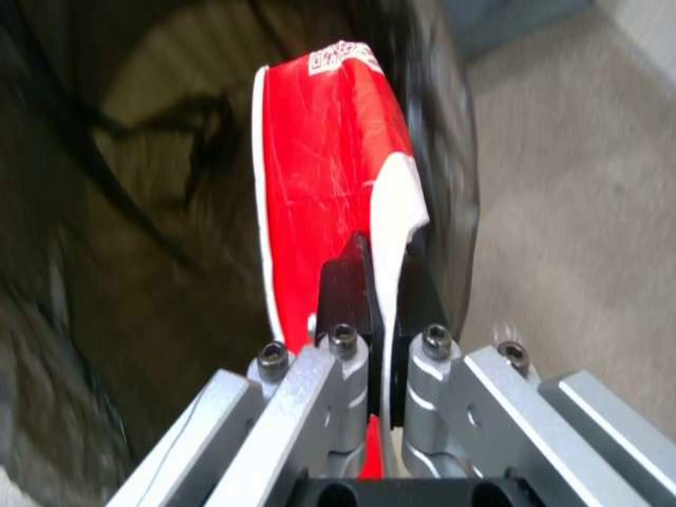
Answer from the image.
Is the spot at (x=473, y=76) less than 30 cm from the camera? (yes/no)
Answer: no
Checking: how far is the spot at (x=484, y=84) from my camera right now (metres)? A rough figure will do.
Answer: approx. 0.63 m
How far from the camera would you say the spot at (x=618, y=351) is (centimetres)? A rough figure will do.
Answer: approx. 43 cm
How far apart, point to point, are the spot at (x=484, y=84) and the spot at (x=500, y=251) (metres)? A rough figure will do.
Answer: approx. 0.27 m
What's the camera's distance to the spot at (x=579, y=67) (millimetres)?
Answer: approx. 612 mm
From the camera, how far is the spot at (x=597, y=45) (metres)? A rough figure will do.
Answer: approx. 0.62 m
